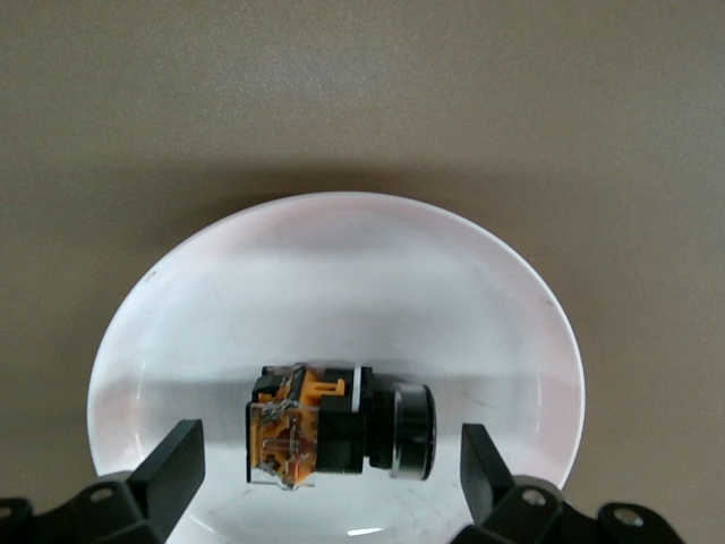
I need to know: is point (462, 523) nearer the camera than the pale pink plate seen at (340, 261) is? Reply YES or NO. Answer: NO
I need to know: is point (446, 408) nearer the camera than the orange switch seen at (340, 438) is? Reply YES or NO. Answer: NO
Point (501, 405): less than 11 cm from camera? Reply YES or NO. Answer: NO
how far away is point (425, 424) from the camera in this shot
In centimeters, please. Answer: Roughly 15.7 cm
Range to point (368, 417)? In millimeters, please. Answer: Roughly 155 mm
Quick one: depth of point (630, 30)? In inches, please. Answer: Roughly 5.8 in
